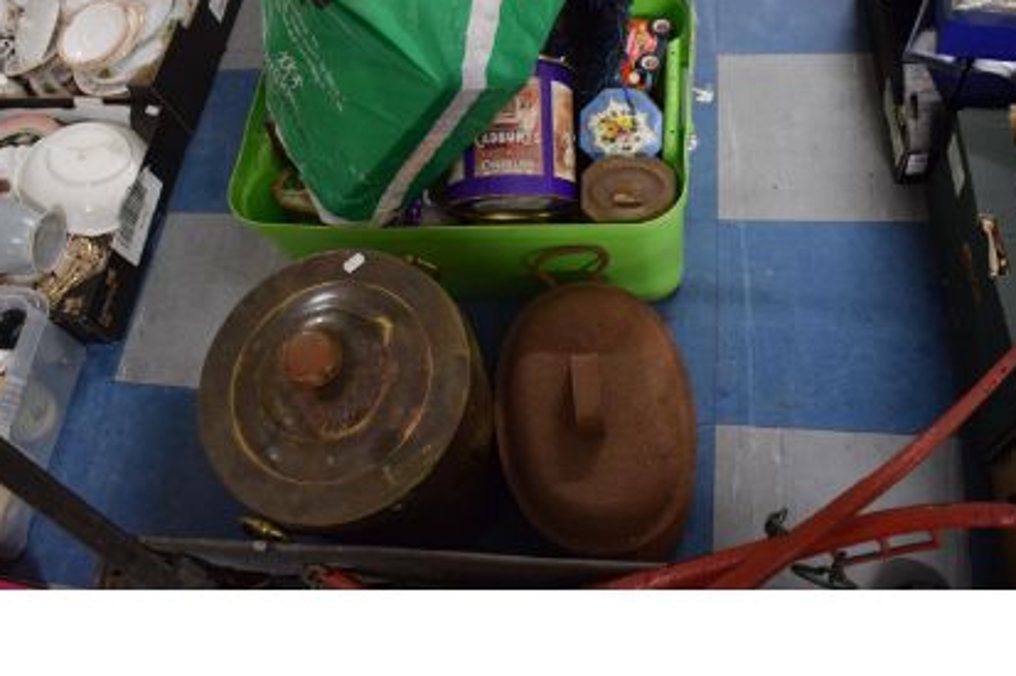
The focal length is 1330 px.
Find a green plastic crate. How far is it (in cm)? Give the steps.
Location: (520, 242)
Edges: (249, 227), (687, 163)
Apparent size = √((687 − 249)² + (227 − 163)²) = 443 px
Real size ≈ 56.6 cm
Distance = focal length × real size / apparent size = 1330 × 56.6 / 443 = 169.9 cm
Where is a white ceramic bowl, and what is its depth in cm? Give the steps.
Location: (84, 175)
Edges: (25, 200), (143, 146)
Apparent size = √((143 − 25)² + (200 − 146)²) = 130 px
Real size ≈ 18.6 cm
Distance = focal length × real size / apparent size = 1330 × 18.6 / 130 = 190.3 cm
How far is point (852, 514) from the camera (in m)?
1.251
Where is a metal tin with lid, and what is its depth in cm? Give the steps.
Location: (348, 399)
Edges: (234, 310), (476, 500)
Apparent size = √((476 − 234)² + (500 − 310)²) = 308 px
Real size ≈ 31.6 cm
Distance = focal length × real size / apparent size = 1330 × 31.6 / 308 = 136.5 cm
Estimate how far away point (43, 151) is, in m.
1.924
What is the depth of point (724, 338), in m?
1.779
